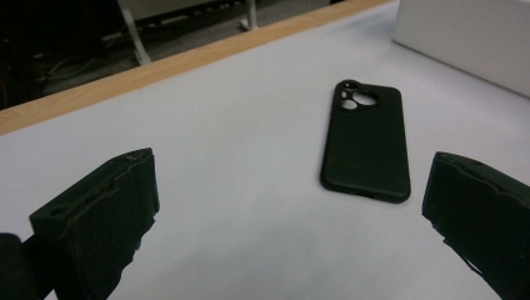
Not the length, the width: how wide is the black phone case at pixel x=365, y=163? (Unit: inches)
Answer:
Probably around 2.9 inches.
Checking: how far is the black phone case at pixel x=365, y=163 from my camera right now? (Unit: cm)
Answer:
Estimated at 25.1 centimetres.
